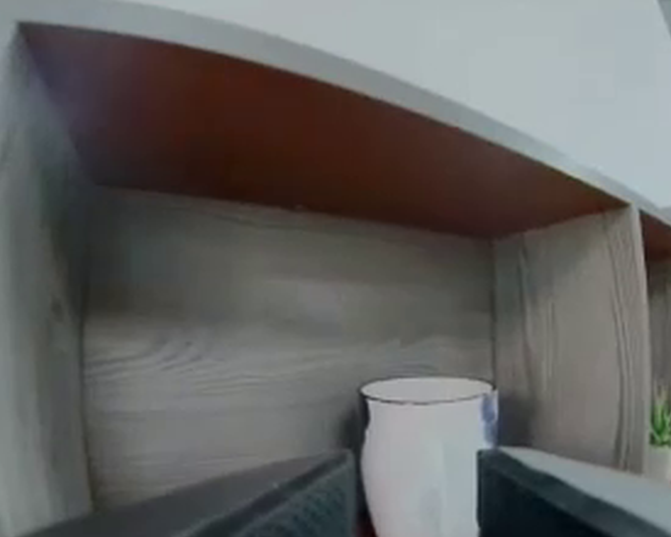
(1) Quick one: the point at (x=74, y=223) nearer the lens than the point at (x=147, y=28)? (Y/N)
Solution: N
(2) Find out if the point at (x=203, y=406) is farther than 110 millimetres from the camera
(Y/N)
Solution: Y
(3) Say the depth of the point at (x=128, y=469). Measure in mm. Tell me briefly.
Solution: 187 millimetres.
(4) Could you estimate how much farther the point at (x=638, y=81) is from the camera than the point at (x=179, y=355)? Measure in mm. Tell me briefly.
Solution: The point at (x=638, y=81) is 252 millimetres farther back.
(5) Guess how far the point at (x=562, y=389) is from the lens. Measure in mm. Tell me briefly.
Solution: About 228 millimetres.
